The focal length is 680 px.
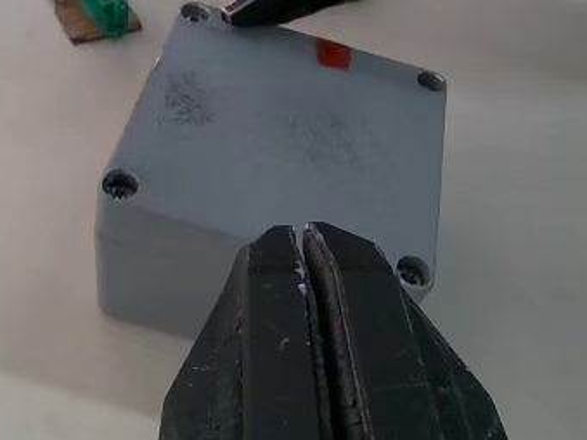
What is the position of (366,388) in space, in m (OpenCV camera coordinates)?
(0.006, 0.015, 0.062)

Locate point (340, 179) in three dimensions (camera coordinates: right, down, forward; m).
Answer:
(0.010, -0.009, 0.147)

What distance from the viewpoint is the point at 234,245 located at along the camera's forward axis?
134mm

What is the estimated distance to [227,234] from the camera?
132 mm

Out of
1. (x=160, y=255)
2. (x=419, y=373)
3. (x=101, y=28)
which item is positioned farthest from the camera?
(x=101, y=28)

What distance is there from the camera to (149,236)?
0.136 meters

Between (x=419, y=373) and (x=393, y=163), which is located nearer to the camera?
(x=419, y=373)

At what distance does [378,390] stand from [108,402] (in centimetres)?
10.6

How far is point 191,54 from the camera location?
155 millimetres

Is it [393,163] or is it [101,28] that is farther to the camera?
[101,28]

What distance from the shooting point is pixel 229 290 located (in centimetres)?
7.7

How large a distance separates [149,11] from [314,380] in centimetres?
19.1

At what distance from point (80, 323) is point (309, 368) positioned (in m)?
0.110

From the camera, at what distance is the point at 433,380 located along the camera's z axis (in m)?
0.065

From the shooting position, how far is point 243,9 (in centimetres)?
16.0

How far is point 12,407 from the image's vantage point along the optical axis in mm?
146

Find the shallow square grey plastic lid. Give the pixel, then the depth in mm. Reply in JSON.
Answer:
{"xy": [277, 116], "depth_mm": 152}

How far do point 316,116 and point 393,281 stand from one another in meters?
0.085
